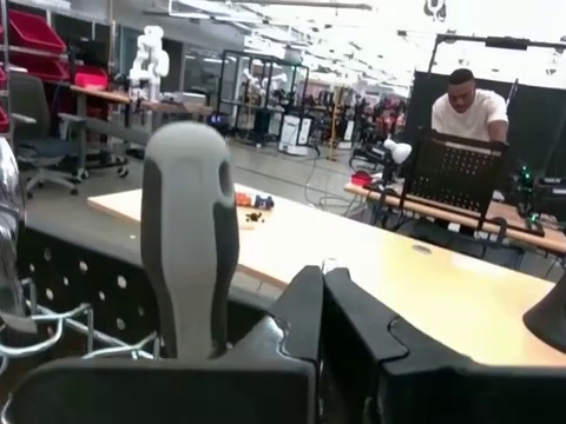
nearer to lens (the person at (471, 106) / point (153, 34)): person at (471, 106)
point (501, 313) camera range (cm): 103.6
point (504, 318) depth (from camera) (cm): 101.6
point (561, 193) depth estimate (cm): 216.4
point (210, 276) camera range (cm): 11.3
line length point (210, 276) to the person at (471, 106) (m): 2.313
